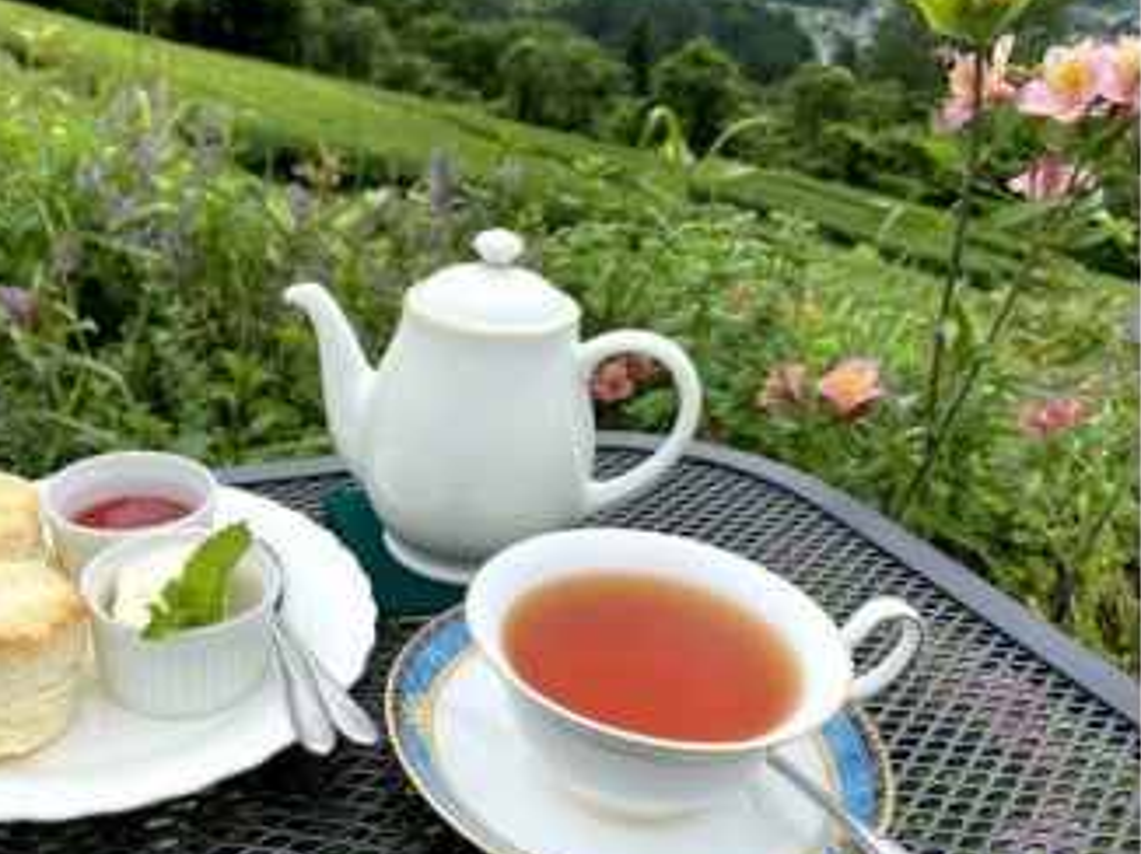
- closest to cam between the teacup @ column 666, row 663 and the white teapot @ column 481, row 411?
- The teacup.
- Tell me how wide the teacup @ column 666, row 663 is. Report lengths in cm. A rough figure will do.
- 9 cm.
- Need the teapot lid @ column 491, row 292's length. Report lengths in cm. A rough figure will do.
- 6 cm.
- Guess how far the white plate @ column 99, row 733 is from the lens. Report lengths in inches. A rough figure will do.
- 23 in.
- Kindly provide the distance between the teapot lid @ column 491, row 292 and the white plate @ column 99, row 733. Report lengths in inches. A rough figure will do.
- 9 in.
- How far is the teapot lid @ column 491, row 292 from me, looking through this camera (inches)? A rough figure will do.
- 27 in.
